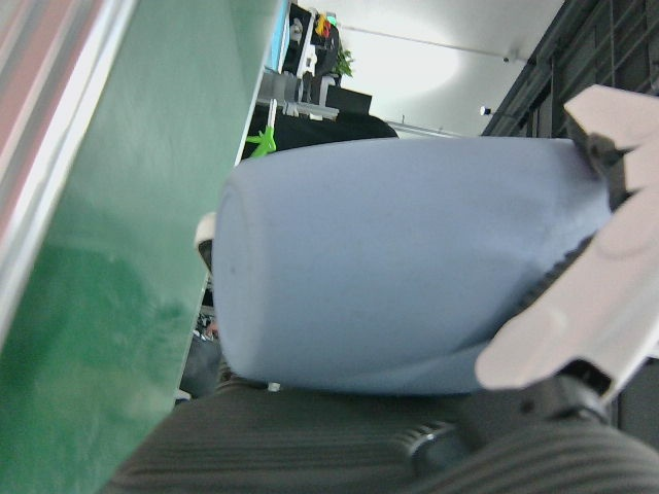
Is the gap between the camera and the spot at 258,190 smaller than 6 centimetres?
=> nope
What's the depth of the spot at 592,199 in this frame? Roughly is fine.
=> From the lens, the spot at 592,199 is about 10 centimetres away.
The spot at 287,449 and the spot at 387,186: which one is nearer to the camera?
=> The spot at 287,449 and the spot at 387,186 differ in depth, and the closer of them is the spot at 287,449.
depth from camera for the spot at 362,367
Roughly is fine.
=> Relative to the camera, the spot at 362,367 sits at a depth of 10 centimetres.
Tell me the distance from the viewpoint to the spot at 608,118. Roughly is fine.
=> Relative to the camera, the spot at 608,118 sits at a depth of 10 centimetres.
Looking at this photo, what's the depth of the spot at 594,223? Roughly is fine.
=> The spot at 594,223 is at a depth of 10 centimetres.
